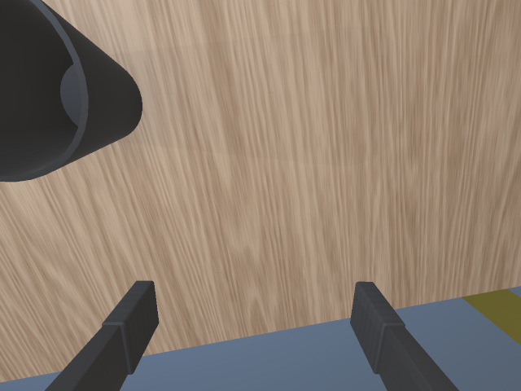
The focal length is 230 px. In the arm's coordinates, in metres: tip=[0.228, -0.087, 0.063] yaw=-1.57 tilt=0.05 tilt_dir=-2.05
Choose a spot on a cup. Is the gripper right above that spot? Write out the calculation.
Cup: at (54, 93)
Where the gripper would land: (249, 199)
Offset right in the image ~ -0.149 m
Offset up in the image ~ 0.088 m
Image right, in the arm's axes = (cos(yaw), sin(yaw)) = (cos(-1.57), sin(-1.57)) = (0.001, -1.000)
Image up, in the arm's axes = (-sin(yaw), cos(yaw)) = (1.000, 0.001)
Move = offset right * image right + offset up * image up = -0.149 * (0.001, -1.000) + 0.088 * (1.000, 0.001) = (0.088, 0.149) m
New position = tip + move = (0.228, -0.087) + (0.088, 0.149) = (0.316, 0.062) m
Length of the move = sqrt(0.088**2 + 0.149**2) = 0.173 m
Lined up (within 0.02 m)? 0.173 >= 0.02, so no
